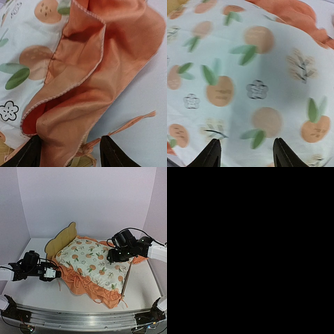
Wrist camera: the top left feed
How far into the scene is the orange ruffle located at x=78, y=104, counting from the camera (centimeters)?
Its depth is about 9.2 centimeters.
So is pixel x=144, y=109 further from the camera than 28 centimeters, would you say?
No.
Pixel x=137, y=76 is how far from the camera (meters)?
Its depth is about 0.184 meters.
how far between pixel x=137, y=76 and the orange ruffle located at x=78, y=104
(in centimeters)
My estimate is 13.4 centimeters.
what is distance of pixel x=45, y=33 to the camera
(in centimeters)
Its depth is about 11.0 centimeters.
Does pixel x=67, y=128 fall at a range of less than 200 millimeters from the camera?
Yes.
